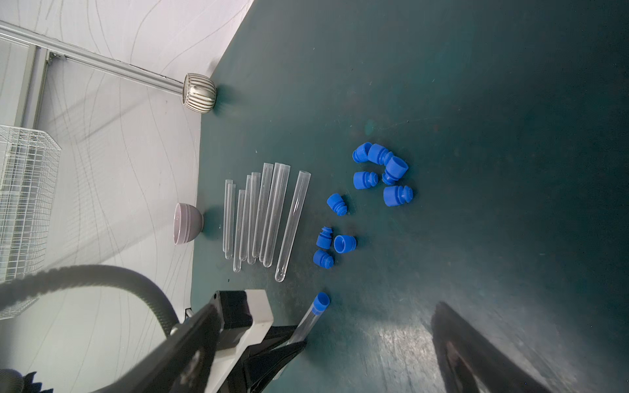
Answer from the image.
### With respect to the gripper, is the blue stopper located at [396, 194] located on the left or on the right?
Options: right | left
right

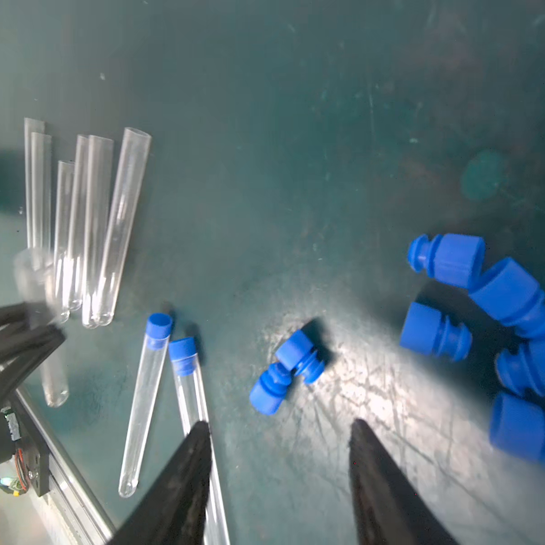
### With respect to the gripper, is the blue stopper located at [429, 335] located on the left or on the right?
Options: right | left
right

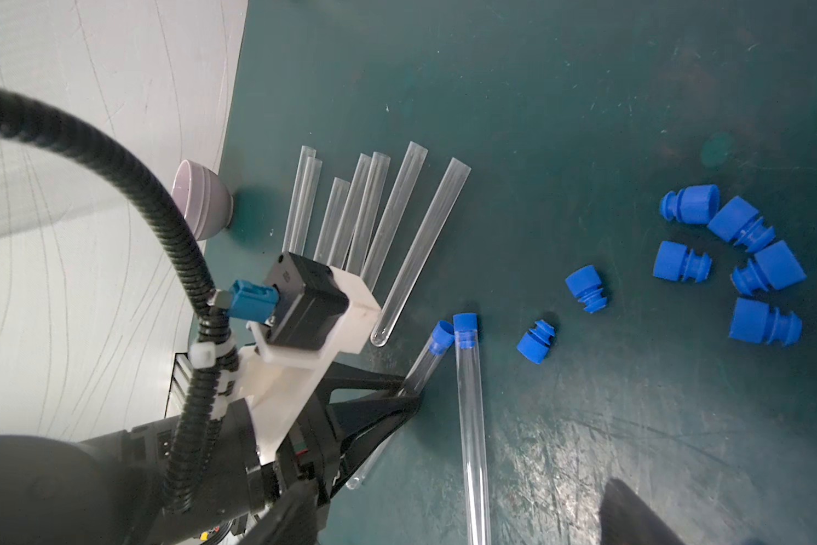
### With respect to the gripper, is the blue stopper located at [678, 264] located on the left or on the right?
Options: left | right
right

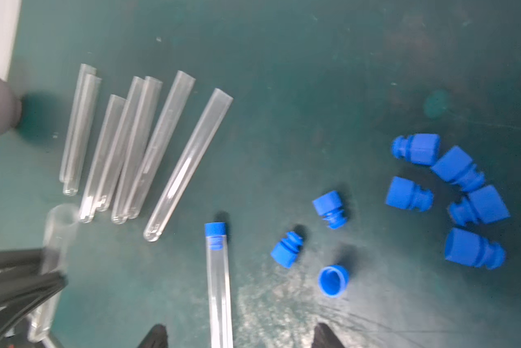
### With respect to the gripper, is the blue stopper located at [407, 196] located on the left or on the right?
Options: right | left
right

